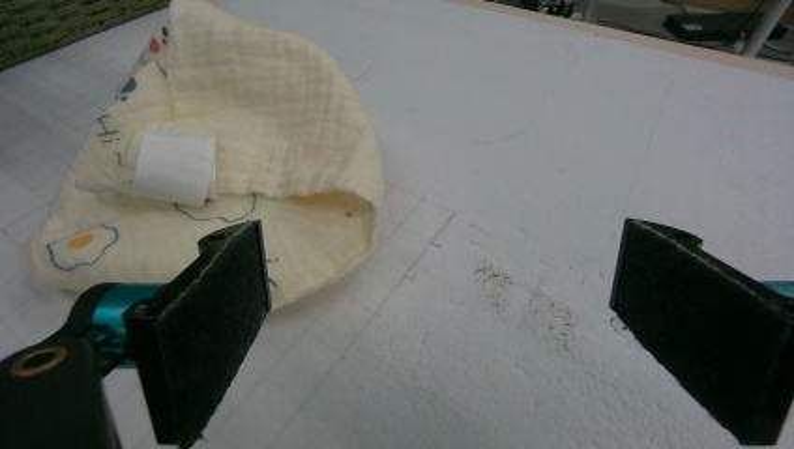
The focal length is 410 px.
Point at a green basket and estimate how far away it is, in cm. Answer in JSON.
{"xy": [42, 23], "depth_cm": 34.5}
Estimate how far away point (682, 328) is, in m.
0.07
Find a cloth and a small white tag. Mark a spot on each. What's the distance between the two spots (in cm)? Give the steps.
Cloth: pixel (235, 81), depth ≈ 21.0 cm
Small white tag: pixel (175, 169), depth ≈ 18.4 cm
Gap in the image plane ≈ 5.2 cm
Depth gap = 21.0 - 18.4 = 2.6 cm
Distance = √(gap in the image plane² + depth gap²) = √(5.2² + 2.6²) = 5.8 cm
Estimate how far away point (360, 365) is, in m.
0.16
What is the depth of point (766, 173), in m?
0.23
